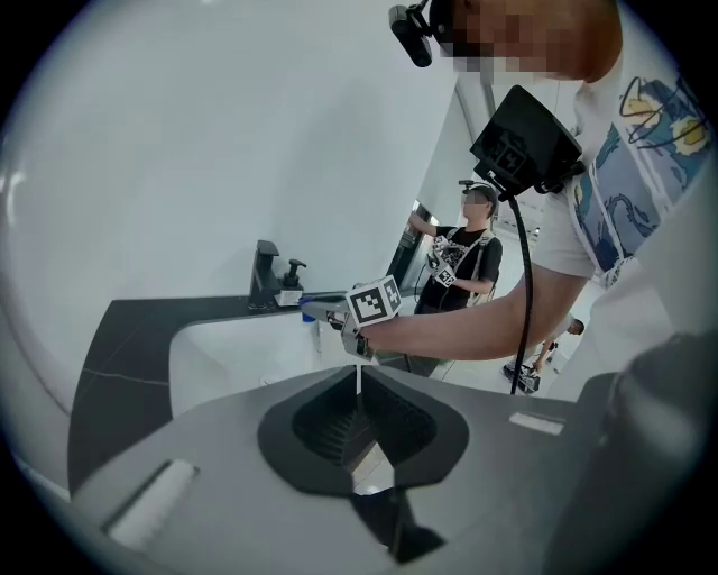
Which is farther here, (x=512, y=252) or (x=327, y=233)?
(x=512, y=252)

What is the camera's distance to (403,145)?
569 millimetres

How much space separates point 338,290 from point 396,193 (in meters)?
0.496

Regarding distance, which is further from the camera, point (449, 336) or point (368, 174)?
point (368, 174)

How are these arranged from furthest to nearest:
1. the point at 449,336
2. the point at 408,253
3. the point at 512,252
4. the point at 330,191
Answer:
the point at 512,252, the point at 408,253, the point at 330,191, the point at 449,336

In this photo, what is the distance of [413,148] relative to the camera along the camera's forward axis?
614 millimetres

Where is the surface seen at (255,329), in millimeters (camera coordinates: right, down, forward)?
(-275, 117, 394)

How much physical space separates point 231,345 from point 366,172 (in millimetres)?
669

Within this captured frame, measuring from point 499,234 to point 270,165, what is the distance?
4.024 m

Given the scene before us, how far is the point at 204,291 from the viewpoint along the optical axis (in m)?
0.361

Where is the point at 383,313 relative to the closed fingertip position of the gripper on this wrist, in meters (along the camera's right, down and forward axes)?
(0.030, -0.005, 0.169)

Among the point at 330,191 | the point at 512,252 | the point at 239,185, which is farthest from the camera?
the point at 512,252

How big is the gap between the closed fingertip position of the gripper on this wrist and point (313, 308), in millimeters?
247

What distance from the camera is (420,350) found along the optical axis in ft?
0.888

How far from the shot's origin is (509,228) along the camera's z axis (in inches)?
105.86

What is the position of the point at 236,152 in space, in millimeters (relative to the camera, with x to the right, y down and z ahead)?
(-282, -302, 273)

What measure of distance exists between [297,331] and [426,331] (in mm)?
357

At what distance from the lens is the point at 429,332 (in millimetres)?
264

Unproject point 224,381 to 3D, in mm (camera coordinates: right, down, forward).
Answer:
(-320, 228, 305)

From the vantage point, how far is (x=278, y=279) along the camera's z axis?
0.494 m

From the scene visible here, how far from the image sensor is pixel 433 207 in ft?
4.192

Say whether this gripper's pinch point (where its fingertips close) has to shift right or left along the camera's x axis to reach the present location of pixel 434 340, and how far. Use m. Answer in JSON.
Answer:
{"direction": "right", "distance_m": 0.114}

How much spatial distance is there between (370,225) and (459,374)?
1.960m

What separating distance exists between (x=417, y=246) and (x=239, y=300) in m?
1.401

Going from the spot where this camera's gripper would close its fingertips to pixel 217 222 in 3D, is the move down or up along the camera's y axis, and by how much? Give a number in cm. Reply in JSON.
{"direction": "up", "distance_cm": 20.2}

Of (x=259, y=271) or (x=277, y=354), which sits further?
(x=277, y=354)

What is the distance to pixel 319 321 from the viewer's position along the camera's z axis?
0.500m
